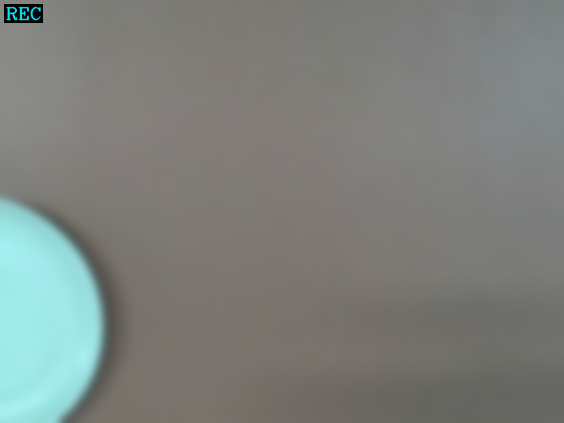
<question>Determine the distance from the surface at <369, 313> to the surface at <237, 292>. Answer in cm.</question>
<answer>10.6 cm</answer>
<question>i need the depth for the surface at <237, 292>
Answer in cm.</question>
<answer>54.5 cm</answer>
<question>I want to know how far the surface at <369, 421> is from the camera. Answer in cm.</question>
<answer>56.7 cm</answer>
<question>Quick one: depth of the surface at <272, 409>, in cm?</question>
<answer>55.6 cm</answer>
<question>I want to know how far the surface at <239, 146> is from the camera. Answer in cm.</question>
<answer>53.6 cm</answer>
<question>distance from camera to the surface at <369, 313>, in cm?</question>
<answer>56.0 cm</answer>
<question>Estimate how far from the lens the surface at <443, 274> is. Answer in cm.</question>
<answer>56.6 cm</answer>
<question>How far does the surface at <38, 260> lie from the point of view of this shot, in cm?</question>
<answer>51.5 cm</answer>
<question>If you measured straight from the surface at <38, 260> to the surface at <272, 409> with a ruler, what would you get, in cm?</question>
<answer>22.3 cm</answer>
